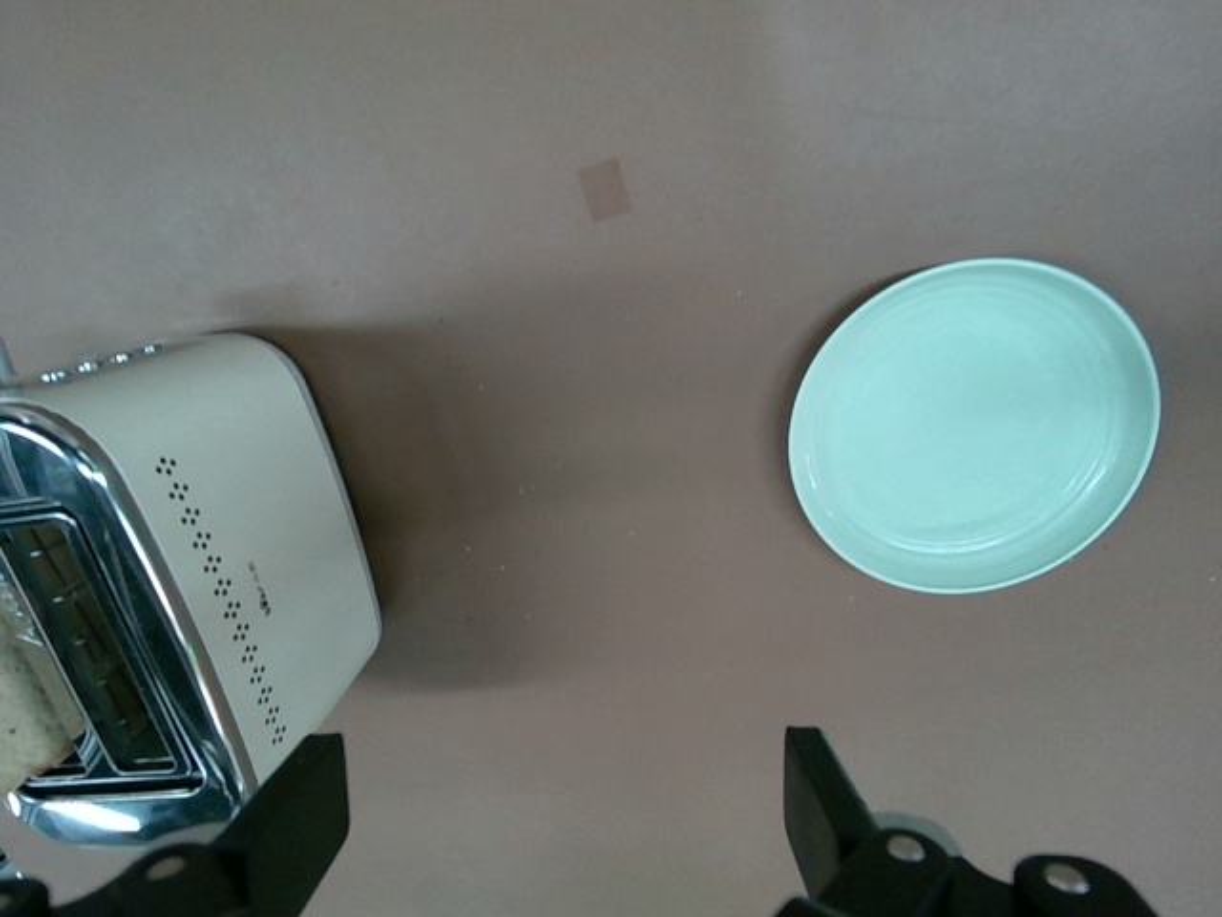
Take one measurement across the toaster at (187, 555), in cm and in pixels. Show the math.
True size ≈ 26.4 cm
Edge pixels: (181, 340), (196, 827)
Size in pixels = √((196 − 181)² + (827 − 340)²) = 487 px
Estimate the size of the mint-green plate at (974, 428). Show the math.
True size ≈ 19.8 cm
Edge pixels: (791, 426), (1158, 426)
Size in pixels = 1158 − 791 = 367 px
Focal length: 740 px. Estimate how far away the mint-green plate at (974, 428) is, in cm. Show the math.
Distance from the camera = focal length × true size / size in pixels = 740 × 19.8 / 367 = 39.9 cm
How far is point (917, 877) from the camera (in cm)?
9.8
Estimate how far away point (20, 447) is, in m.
0.309
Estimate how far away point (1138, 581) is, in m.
0.457
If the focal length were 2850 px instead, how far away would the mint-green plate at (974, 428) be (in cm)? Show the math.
Distance from the camera = focal length × true size / size in pixels = 2850 × 19.8 / 367 = 153.8 cm
